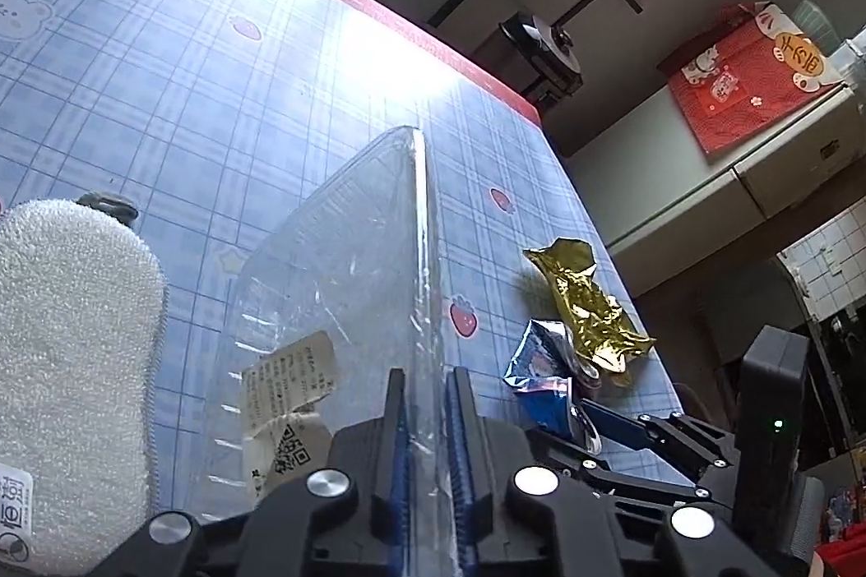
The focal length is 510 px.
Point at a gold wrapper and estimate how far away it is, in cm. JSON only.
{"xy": [605, 337], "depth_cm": 41.0}
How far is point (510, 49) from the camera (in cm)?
121.4
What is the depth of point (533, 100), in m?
1.263
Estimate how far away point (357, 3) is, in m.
0.487
